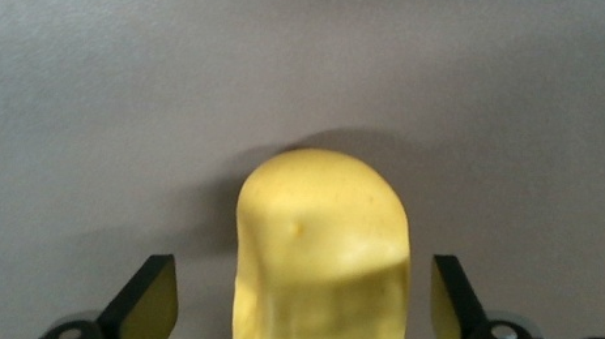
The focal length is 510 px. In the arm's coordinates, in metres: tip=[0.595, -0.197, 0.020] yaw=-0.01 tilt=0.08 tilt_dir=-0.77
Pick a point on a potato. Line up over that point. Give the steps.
Potato: pixel (320, 273)
Going straight down, the gripper lands at: (304, 294)
Gap right in the picture ≈ 0.006 m
Gap up in the picture ≈ 0.021 m
Picture right, in the arm's axes = (cos(yaw), sin(yaw)) = (cos(-0.01), sin(-0.01)) = (1.000, -0.010)
Picture up, in the arm's axes = (-sin(yaw), cos(yaw)) = (0.010, 1.000)
Move = gap right × picture right + gap up × picture up = 0.006 × (1.000, -0.010) + 0.021 × (0.010, 1.000) = (0.006, 0.021) m
Target = tip + move = (0.595, -0.197) + (0.006, 0.021) = (0.601, -0.176) m
Distance to move = √(0.006² + 0.021²) = 0.022 m
Lined up before the move (within 0.02 m)? 0.022 ≥ 0.02, so no
